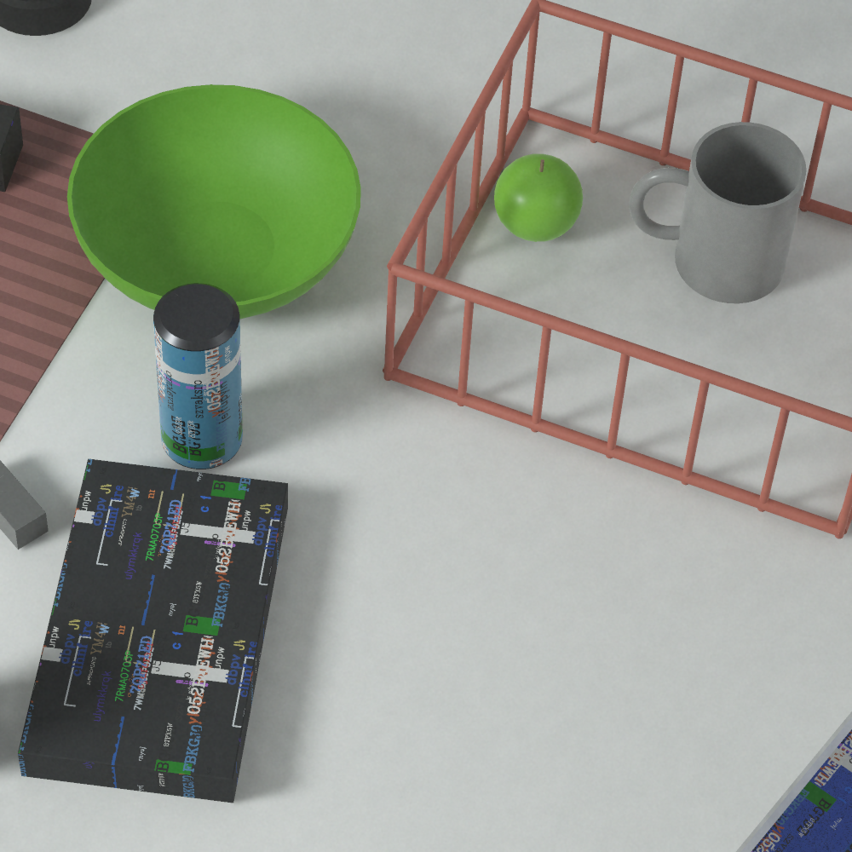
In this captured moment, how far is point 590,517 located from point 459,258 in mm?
229

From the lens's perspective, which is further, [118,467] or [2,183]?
[2,183]

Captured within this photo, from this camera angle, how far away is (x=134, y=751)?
1666mm

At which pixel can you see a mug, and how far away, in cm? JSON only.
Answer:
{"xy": [722, 229], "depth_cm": 186.5}

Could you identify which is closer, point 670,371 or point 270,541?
point 270,541

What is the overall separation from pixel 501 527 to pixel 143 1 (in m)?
0.527

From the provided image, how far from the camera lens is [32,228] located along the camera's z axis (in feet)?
6.348

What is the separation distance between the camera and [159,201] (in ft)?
6.382

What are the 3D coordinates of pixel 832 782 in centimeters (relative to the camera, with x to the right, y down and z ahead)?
(39.0, 34.1, 269.5)

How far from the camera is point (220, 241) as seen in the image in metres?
1.929

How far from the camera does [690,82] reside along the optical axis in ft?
6.700

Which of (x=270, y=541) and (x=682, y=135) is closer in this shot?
(x=270, y=541)

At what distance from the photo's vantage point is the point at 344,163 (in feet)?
6.271

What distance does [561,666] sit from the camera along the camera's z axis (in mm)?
1746

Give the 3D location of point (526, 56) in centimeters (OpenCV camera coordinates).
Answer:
(7.3, -26.9, 205.1)

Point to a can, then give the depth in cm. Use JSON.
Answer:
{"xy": [198, 375], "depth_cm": 173.7}

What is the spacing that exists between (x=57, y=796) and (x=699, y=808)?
385mm

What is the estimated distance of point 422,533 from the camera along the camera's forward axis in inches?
70.90

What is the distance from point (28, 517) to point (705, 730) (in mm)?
442
